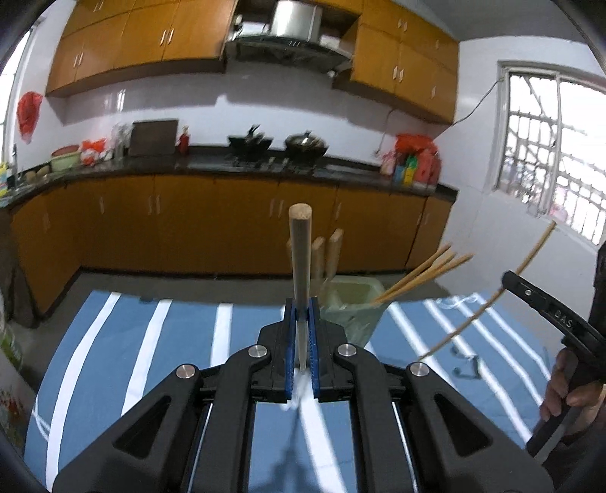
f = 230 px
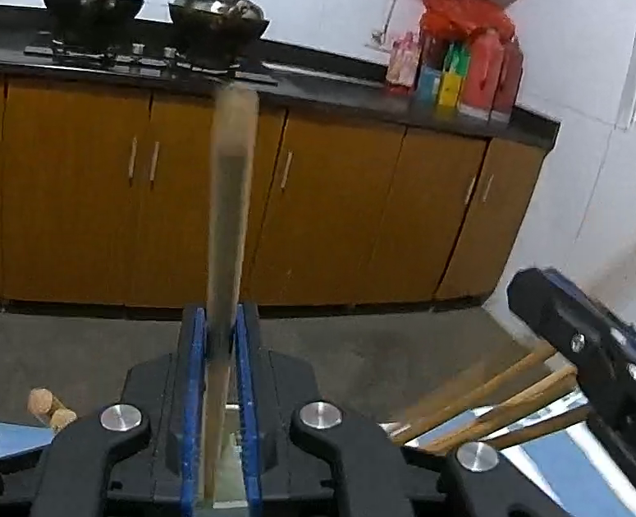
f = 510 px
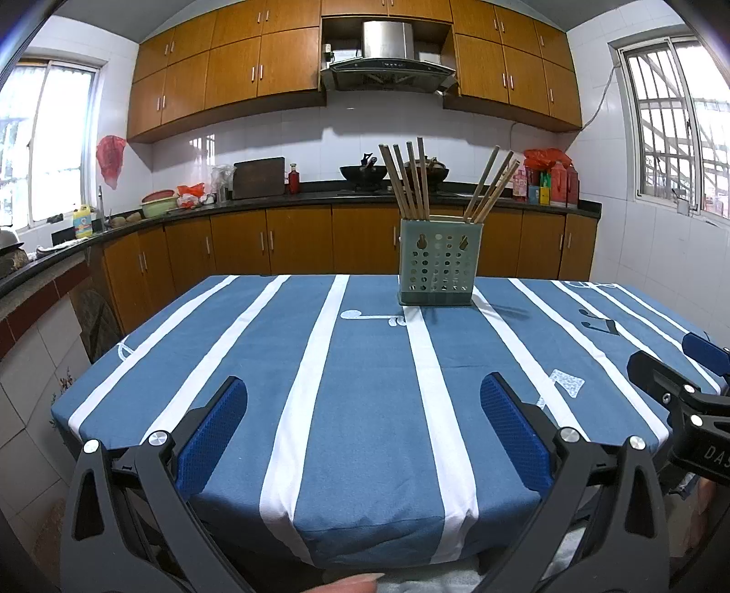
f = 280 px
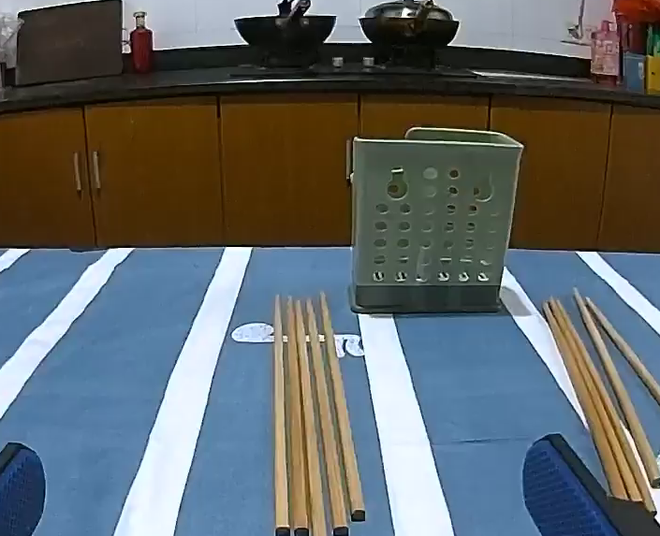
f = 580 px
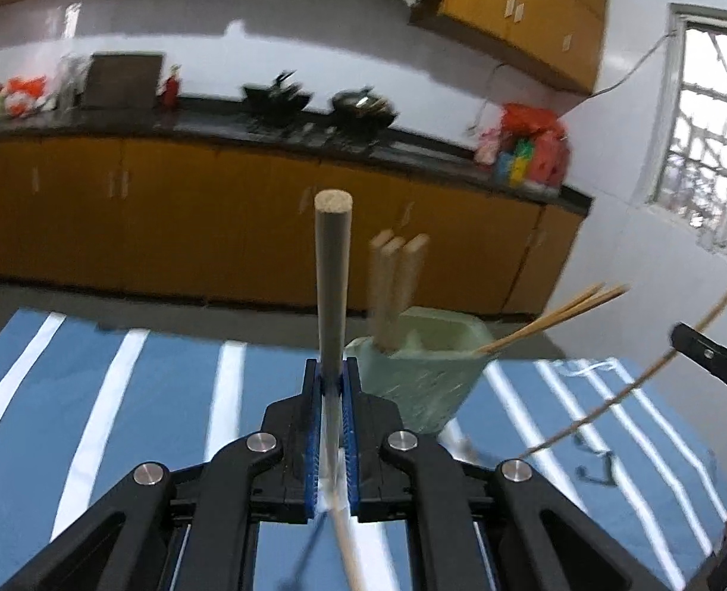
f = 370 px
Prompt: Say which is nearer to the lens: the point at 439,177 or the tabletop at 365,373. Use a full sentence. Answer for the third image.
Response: Weighing the point at 439,177 against the tabletop at 365,373 for camera distance, the nearer is the tabletop at 365,373.

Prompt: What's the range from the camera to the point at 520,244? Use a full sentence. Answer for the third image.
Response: The distance from the camera to the point at 520,244 is 5.2 ft.

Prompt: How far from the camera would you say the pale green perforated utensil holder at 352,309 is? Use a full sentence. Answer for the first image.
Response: The distance from the camera to the pale green perforated utensil holder at 352,309 is 1.0 ft.

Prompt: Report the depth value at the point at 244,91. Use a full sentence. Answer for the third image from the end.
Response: The point at 244,91 lies at roughly 4.5 ft from the camera.

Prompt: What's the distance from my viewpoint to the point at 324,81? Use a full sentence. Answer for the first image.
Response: Seen from the camera, the point at 324,81 lies at a depth of 5.2 ft.

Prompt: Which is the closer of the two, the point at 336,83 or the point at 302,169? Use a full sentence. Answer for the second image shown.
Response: Weighing the point at 336,83 against the point at 302,169 for camera distance, the nearer is the point at 302,169.

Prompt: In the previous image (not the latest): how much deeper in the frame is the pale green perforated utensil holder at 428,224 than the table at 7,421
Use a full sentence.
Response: The pale green perforated utensil holder at 428,224 sits deeper in the scene than the table at 7,421, by 0.5 ft.

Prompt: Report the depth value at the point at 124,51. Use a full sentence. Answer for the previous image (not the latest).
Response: From where the picture was taken, the point at 124,51 is about 6.3 ft away.

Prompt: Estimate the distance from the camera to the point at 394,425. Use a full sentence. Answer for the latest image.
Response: In camera coordinates, the point at 394,425 has a depth of 0.3 ft.

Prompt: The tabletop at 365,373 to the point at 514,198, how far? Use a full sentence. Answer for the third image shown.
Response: The tabletop at 365,373 and the point at 514,198 sit about 7.3 ft from each other.

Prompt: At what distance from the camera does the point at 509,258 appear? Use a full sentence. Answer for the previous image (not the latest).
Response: The point at 509,258 has a depth from the camera of 2.0 ft.

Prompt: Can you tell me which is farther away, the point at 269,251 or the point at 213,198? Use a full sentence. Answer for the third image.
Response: Between the point at 269,251 and the point at 213,198, the greater distance from the camera belongs to the point at 213,198.

